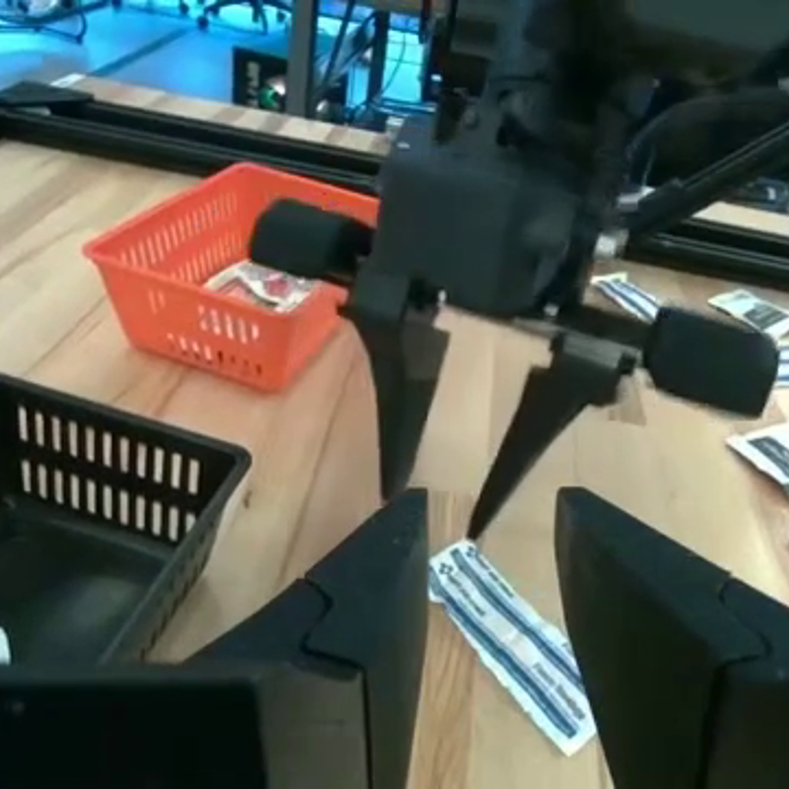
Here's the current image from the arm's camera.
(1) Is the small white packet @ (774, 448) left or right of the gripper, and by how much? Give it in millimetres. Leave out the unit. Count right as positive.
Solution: 183
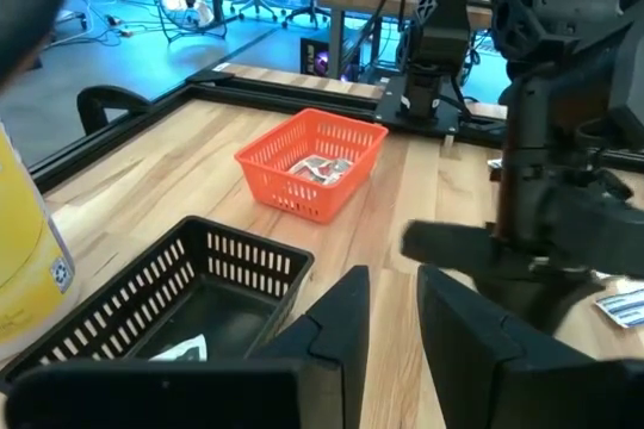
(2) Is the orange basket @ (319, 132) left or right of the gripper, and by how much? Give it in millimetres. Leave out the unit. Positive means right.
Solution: -66
